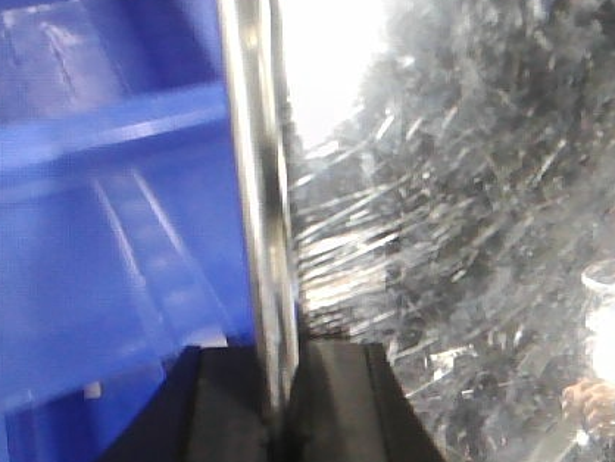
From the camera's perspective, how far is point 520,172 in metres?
0.153

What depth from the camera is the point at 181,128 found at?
27.6 centimetres

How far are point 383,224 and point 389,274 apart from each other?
1.1cm

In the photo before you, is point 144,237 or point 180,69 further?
point 180,69

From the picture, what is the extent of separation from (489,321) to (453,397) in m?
0.019

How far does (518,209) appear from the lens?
15.5cm

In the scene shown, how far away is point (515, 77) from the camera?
0.143 metres

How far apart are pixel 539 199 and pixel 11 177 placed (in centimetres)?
17.3

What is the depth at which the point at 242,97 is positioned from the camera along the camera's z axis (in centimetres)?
11.7

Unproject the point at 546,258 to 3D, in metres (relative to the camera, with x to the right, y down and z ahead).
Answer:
(0.052, 0.006, 0.162)

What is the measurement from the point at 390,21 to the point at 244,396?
6.9 cm

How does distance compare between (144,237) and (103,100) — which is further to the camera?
(103,100)

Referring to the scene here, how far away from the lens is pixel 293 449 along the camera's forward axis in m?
0.092

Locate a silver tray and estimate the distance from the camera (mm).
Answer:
(478, 230), 152 mm

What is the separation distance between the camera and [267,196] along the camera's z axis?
12.1 centimetres

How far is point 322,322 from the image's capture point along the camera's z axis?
0.440ft

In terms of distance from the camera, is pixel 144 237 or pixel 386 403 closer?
pixel 386 403

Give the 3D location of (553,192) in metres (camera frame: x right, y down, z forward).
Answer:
(0.052, -0.008, 0.158)
